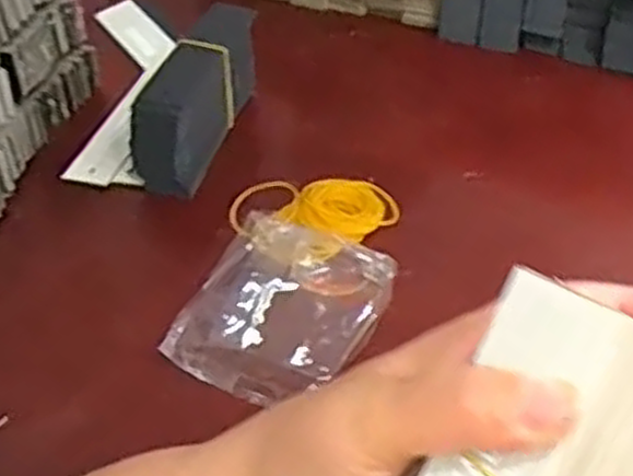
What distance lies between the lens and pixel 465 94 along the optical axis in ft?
2.312

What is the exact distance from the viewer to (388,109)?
700 mm

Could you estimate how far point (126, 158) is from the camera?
23.31 inches

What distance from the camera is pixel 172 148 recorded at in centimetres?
53.8

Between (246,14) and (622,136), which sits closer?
(246,14)

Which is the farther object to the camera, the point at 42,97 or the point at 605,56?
the point at 605,56

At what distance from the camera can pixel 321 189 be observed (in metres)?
0.563

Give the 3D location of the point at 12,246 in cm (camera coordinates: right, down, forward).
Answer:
(-18.6, 0.5, 55.9)

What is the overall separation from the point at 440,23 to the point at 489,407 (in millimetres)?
545

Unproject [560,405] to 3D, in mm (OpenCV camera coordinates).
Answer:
(57, 39, 202)

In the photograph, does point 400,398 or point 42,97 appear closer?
point 400,398

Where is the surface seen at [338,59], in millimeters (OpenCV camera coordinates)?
(18, -143, 707)

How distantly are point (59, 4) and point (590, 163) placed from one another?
1.360 feet

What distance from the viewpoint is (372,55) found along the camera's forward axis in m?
0.708

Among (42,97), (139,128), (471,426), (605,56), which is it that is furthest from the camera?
(605,56)

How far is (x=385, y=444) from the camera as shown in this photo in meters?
0.226

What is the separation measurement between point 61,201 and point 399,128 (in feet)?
0.869

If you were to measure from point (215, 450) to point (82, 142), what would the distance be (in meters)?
0.383

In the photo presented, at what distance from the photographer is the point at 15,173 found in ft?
1.856

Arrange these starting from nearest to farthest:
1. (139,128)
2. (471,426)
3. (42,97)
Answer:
(471,426), (139,128), (42,97)

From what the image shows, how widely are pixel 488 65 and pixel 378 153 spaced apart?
117 millimetres

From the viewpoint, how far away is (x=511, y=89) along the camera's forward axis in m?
0.706

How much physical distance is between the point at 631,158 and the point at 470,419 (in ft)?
1.789
